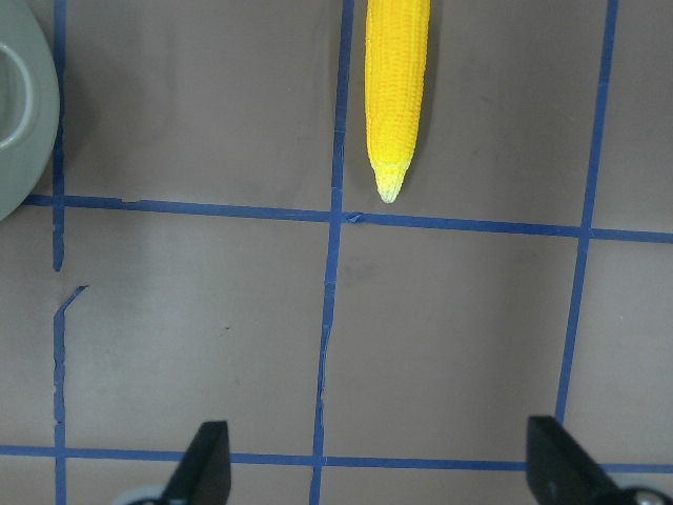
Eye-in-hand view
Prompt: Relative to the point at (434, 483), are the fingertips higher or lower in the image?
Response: higher

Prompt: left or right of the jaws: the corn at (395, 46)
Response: right

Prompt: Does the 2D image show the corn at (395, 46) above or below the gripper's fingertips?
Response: above

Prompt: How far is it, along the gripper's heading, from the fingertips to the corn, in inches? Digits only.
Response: 9.5

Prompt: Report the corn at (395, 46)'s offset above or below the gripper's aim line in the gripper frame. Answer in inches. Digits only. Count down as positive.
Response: -7.7

